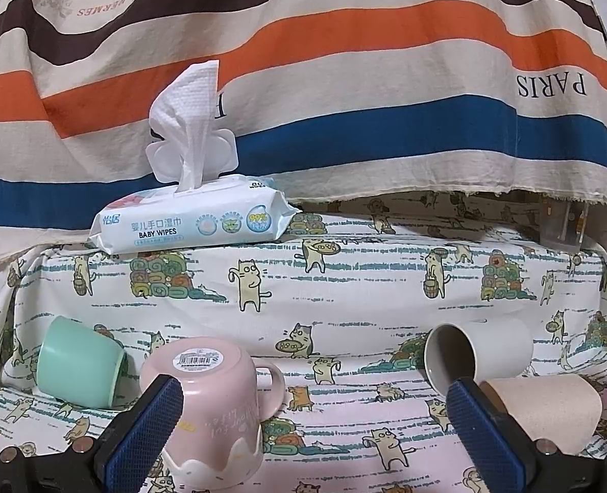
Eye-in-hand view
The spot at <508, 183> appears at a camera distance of 0.314 meters.
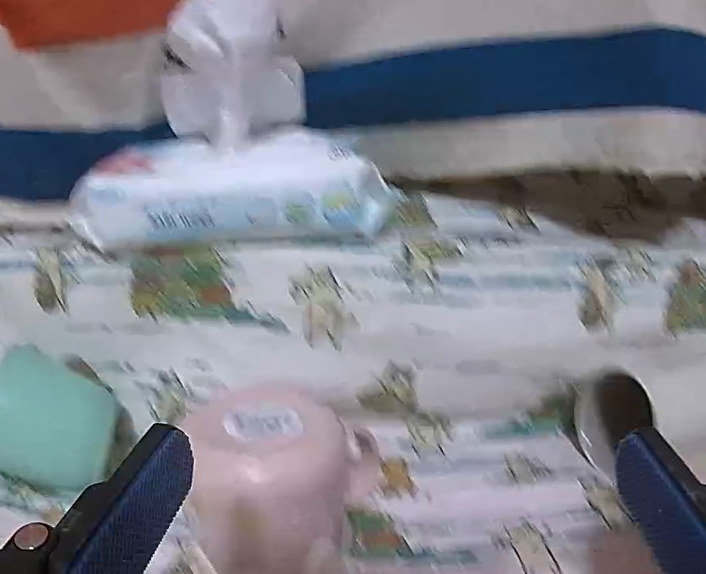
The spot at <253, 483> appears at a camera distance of 0.191 meters.
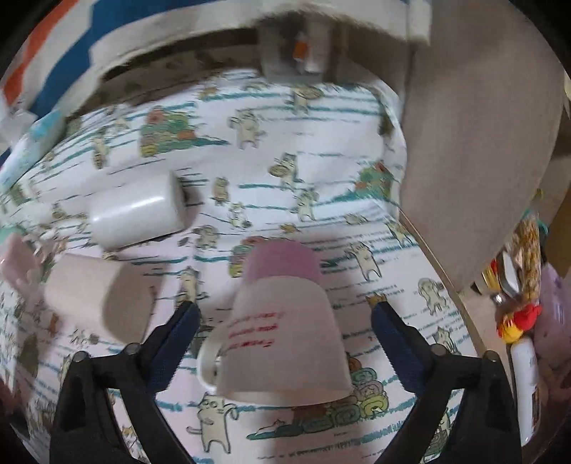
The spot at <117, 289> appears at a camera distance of 0.129 meters.
